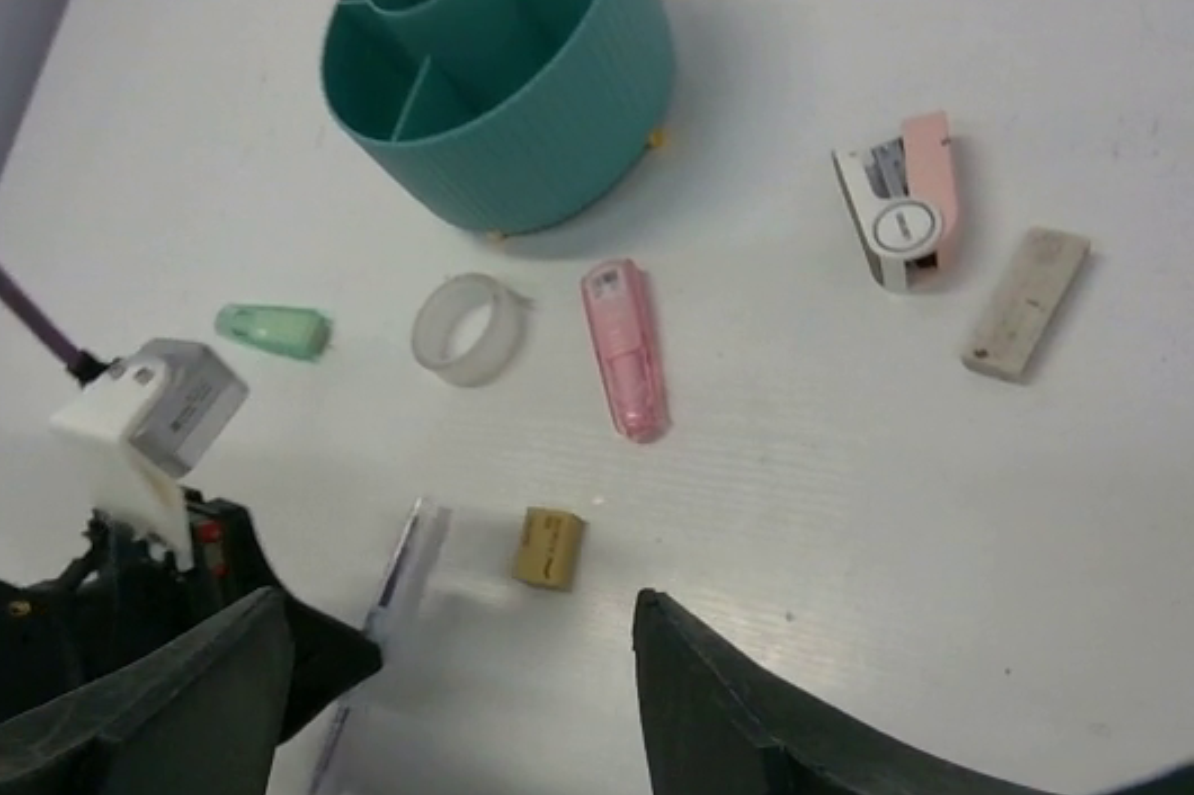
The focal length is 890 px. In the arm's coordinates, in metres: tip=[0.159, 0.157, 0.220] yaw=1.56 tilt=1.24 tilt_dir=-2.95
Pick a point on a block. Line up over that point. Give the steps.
Block: at (548, 546)
Going straight down, the gripper lands at: (768, 706)
Gap right in the picture ≈ -0.083 m
Gap up in the picture ≈ 0.069 m
Picture right, in the arm's axes = (cos(yaw), sin(yaw)) = (cos(1.56), sin(1.56)) = (0.011, 1.000)
Picture up, in the arm's axes = (-sin(yaw), cos(yaw)) = (-1.000, 0.011)
Move = gap right * picture right + gap up * picture up = -0.083 * (0.011, 1.000) + 0.069 * (-1.000, 0.011) = (-0.070, -0.082) m
New position = tip + move = (0.159, 0.157) + (-0.070, -0.082) = (0.089, 0.075) m
Distance to move = sqrt((-0.070)^2 + (-0.082)^2) = 0.108 m
Lined up to begin with (within 0.02 m)? 0.108 >= 0.02, so no
